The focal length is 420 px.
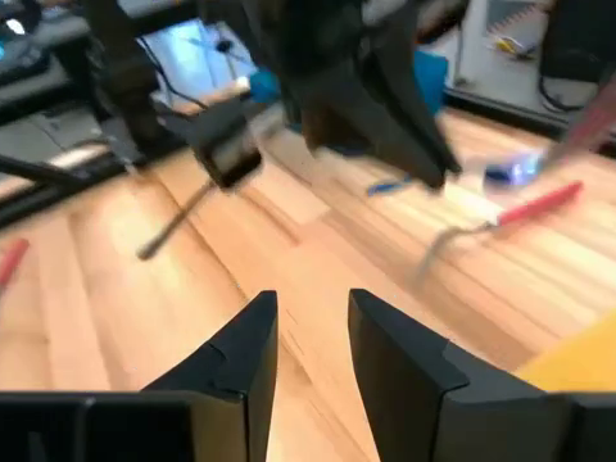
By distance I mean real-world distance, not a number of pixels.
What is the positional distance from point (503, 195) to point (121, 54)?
49.8 centimetres

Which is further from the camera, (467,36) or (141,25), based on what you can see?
(467,36)

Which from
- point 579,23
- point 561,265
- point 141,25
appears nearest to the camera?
point 561,265

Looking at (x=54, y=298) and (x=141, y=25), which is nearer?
(x=54, y=298)

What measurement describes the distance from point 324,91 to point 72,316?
0.354 metres

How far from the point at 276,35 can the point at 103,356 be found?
0.308 metres

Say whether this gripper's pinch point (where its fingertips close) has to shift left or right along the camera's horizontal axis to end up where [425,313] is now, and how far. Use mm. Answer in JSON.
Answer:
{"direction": "right", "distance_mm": 91}

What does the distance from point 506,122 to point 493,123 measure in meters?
0.014

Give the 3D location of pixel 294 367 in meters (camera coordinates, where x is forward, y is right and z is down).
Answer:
(0.320, -0.011, 0.106)

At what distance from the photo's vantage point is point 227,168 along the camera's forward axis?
0.221m

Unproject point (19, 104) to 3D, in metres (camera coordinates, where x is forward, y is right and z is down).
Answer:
(0.879, -0.645, -0.283)

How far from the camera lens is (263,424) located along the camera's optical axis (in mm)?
76

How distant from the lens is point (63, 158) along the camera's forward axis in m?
0.669

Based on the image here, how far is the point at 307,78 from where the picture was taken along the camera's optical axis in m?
0.209

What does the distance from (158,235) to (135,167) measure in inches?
7.14

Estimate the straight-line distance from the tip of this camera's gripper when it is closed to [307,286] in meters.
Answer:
0.274

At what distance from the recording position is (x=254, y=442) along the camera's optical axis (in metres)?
0.066

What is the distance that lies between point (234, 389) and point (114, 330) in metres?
0.372

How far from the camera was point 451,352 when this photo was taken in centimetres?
7.2

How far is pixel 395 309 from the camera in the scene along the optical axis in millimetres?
93

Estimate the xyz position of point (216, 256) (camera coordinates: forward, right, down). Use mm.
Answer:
(437, -98, 27)

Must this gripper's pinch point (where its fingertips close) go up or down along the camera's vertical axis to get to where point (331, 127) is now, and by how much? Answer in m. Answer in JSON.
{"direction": "up", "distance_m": 0.075}

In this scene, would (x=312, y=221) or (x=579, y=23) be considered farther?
(x=579, y=23)

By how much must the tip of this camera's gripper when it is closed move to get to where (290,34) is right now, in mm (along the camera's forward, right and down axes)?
(100, -12, -119)

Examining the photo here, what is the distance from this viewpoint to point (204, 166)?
0.689 ft

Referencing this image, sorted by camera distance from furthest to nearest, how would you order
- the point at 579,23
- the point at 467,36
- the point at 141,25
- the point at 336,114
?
the point at 467,36 > the point at 579,23 > the point at 141,25 > the point at 336,114

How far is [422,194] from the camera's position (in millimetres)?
457
